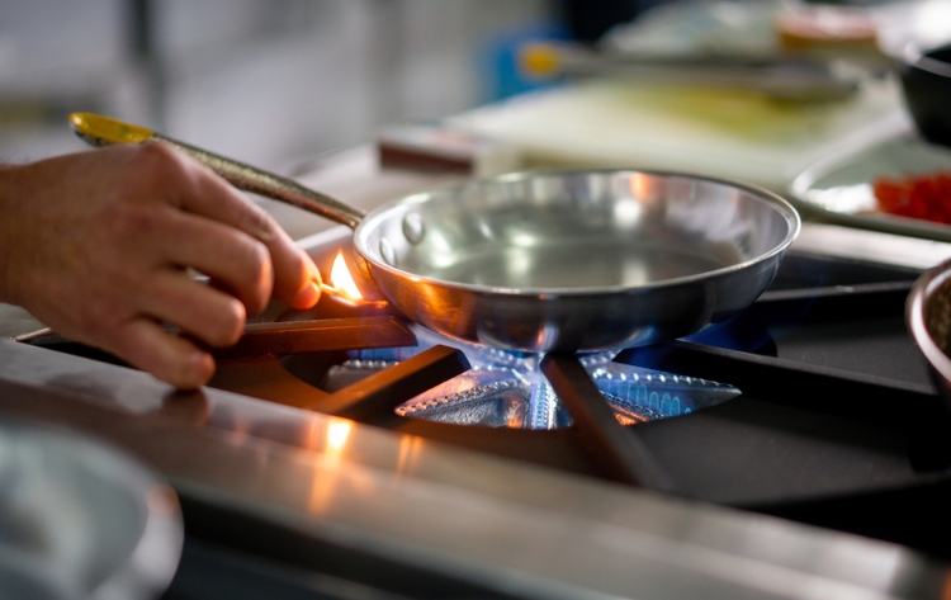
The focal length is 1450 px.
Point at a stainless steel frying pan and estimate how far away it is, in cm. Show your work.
Pixel: (548, 251)
Edges: (76, 130), (771, 277)
Size in pixels = sqrt((771 - 76)^2 + (277 - 130)^2) = 710 px
True size ≈ 34.7 cm
Depth = focal length * true size / size in pixels = 1450 * 34.7 / 710 = 70.9 cm
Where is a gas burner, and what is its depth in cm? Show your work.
Pixel: (530, 388)
Edges: (329, 377), (739, 392)
Size in pixels = sqrt((739 - 329)^2 + (392 - 377)^2) = 410 px
True size ≈ 18.2 cm
Depth = focal length * true size / size in pixels = 1450 * 18.2 / 410 = 64.4 cm
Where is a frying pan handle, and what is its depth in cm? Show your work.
Pixel: (219, 166)
Edges: (70, 116), (362, 217)
Size in pixels = sqrt((362 - 70)^2 + (217 - 116)^2) = 309 px
True size ≈ 14.8 cm
Depth = focal length * true size / size in pixels = 1450 * 14.8 / 309 = 69.4 cm
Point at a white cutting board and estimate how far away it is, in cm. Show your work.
Pixel: (689, 128)
Edges: (449, 124), (909, 128)
Size in pixels = sqrt((909 - 449)^2 + (128 - 124)^2) = 460 px
True size ≈ 37.4 cm
Depth = focal length * true size / size in pixels = 1450 * 37.4 / 460 = 117.9 cm
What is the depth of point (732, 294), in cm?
61.8
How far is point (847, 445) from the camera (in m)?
0.58
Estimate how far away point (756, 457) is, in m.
0.57
